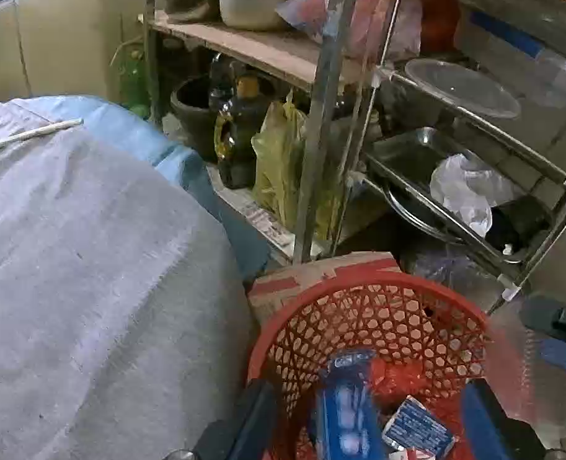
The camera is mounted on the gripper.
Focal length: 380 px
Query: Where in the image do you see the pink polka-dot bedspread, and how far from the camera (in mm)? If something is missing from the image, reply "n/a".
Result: n/a
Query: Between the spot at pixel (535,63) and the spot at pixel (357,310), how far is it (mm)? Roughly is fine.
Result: Just about 482 mm.
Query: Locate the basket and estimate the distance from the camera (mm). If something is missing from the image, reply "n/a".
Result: (367,297), 343 mm
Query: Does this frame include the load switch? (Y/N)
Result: N.
